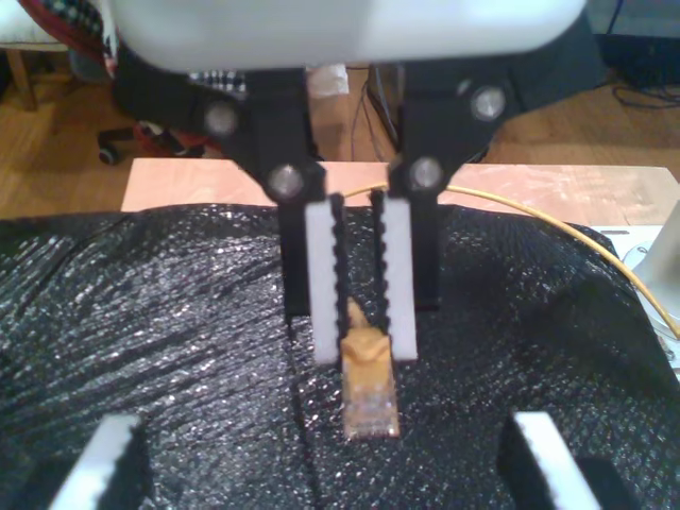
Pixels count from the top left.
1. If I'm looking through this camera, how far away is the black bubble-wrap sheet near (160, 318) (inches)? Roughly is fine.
18 in.
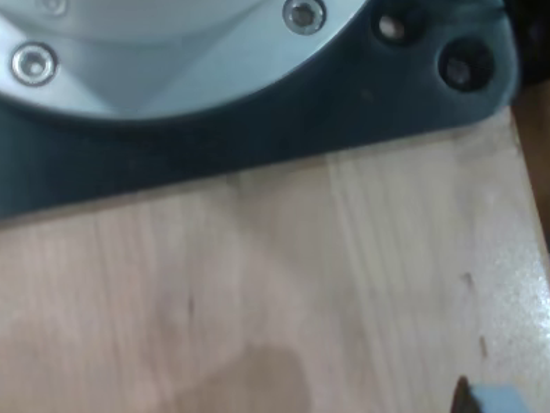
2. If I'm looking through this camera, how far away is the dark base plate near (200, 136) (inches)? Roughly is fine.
6 in.
